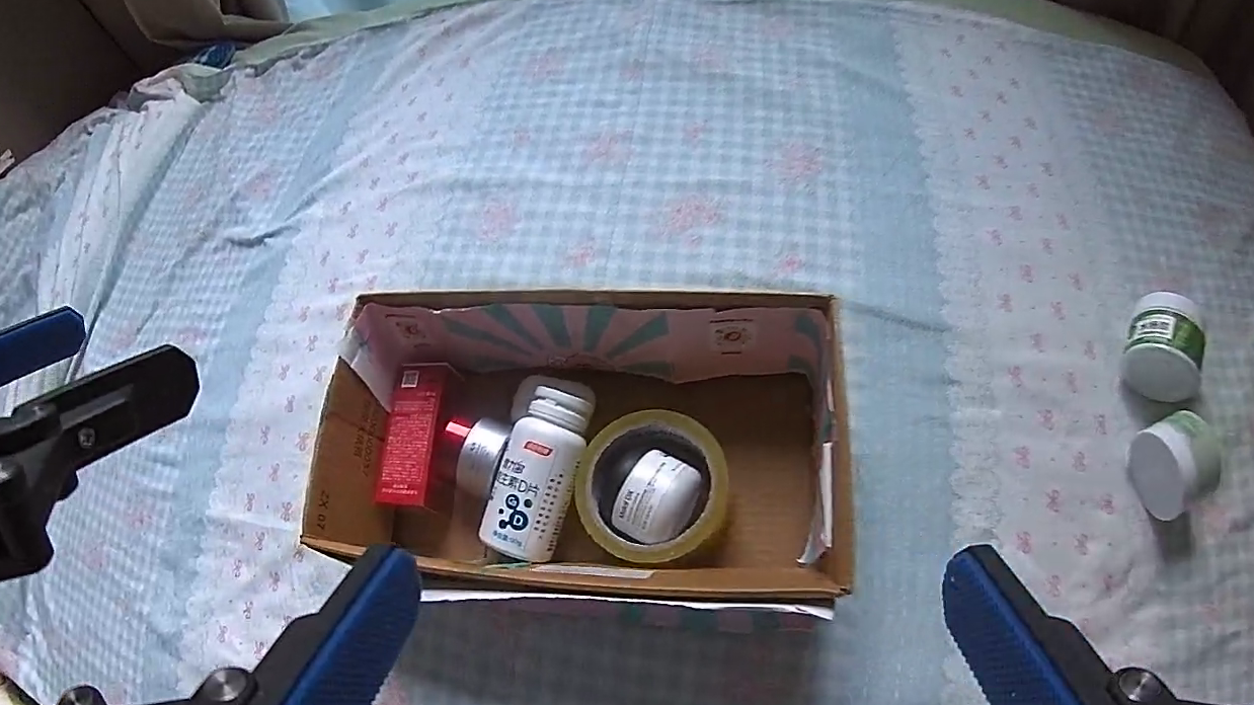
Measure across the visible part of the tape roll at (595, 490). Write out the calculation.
Physical size ~ 9.3 cm
Opposite edges: (575, 487), (728, 487)
Apparent size = 728 - 575 = 153 px
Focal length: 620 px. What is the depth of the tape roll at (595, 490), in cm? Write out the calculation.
Distance = focal length * physical size / apparent size = 620 * 9.3 / 153 = 37.7 cm
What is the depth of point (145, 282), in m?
0.573
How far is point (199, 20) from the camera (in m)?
0.685
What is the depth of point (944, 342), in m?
0.427
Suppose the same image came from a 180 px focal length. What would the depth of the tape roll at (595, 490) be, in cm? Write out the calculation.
Distance = focal length * physical size / apparent size = 180 * 9.3 / 153 = 10.9 cm
